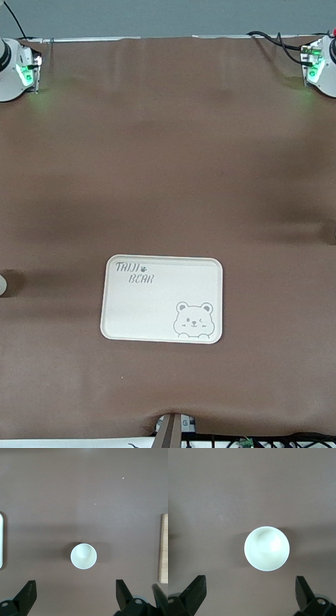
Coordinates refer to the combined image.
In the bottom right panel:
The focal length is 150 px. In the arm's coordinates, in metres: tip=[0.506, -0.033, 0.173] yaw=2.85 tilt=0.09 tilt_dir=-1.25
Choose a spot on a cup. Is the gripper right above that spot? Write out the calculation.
Cup: pixel (267, 548)
Where the gripper would land: (259, 554)
Offset right in the image ≈ 0.016 m
Offset up in the image ≈ 0.011 m
Image right, in the arm's axes = (cos(yaw), sin(yaw)) = (cos(2.85), sin(2.85)) = (-0.958, 0.287)
Image up, in the arm's axes = (-sin(yaw), cos(yaw)) = (-0.287, -0.958)
Move = offset right * image right + offset up * image up = 0.016 * (-0.958, 0.287) + 0.011 * (-0.287, -0.958) = (-0.018, -0.006) m
Goal = tip + move = (0.506, -0.033) + (-0.018, -0.006) = (0.488, -0.039) m
Length of the move = sqrt((-0.018)^2 + (-0.006)^2) = 0.019 m
Lined up (within 0.02 m)? 0.019 < 0.02, so yes
